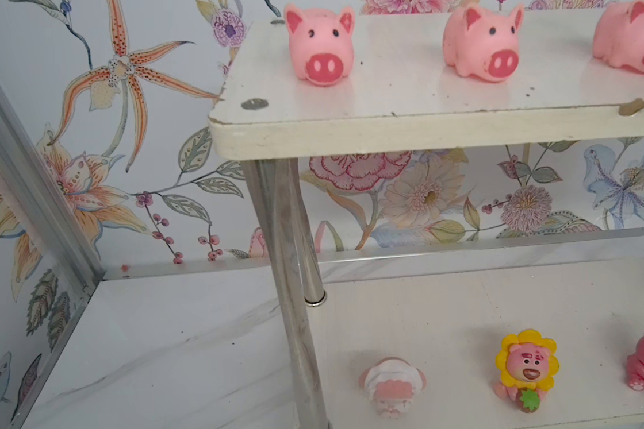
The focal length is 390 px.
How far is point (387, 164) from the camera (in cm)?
58.9
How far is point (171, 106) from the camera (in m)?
0.50
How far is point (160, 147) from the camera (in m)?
0.53
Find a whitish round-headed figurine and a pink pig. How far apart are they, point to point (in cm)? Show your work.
Whitish round-headed figurine: at (391, 382), depth ~ 33.0 cm
Pink pig: at (322, 54), depth ~ 17.7 cm
Gap in the image plane ~ 19.3 cm
Depth gap = 33.0 - 17.7 = 15.3 cm
Total distance = sqrt(gap in the image plane**2 + depth gap**2) = sqrt(19.3**2 + 15.3**2) = 24.6 cm
